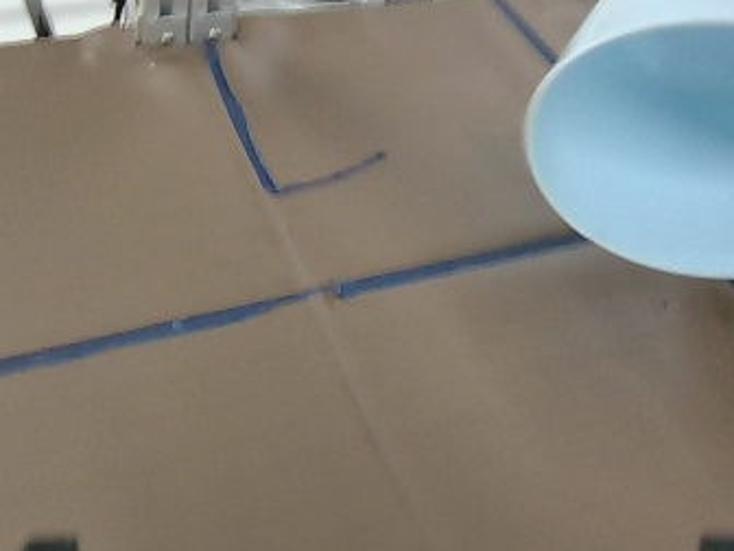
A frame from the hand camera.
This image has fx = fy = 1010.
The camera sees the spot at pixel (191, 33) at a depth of 63.0 cm.
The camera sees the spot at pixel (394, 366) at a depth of 50.7 cm.
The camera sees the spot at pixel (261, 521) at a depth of 44.3 cm.
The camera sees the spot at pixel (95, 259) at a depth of 50.8 cm.
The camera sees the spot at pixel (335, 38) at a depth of 65.9 cm.
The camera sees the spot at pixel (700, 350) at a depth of 55.5 cm.
